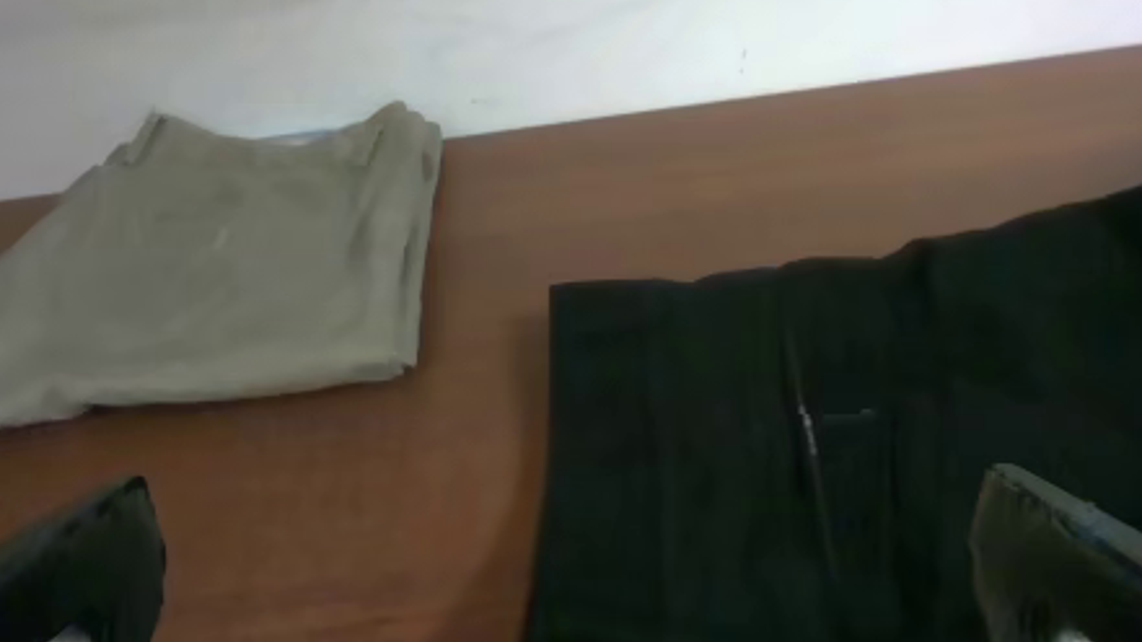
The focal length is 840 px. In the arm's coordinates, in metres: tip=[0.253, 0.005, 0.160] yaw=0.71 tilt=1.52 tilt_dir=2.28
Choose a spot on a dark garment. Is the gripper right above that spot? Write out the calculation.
Dark garment: at (1135, 345)
Going straight down, the gripper lands: below the image
Gap right in the image ≈ 0.217 m
Gap up in the image ≈ 0.209 m
Image right, in the arm's axes = (cos(yaw), sin(yaw)) = (cos(0.71), sin(0.71)) = (0.758, 0.652)
Image up, in the arm's axes = (-sin(yaw), cos(yaw)) = (-0.652, 0.758)
Move = gap right × image right + gap up × image up = 0.217 × (0.758, 0.652) + 0.209 × (-0.652, 0.758) = (0.028, 0.300) m
Target = tip + move = (0.253, 0.005) + (0.028, 0.300) = (0.281, 0.305) m
Length of the move = √(0.028² + 0.300²) = 0.301 m
Lined up (within 0.02 m)? 0.301 ≥ 0.02, so no
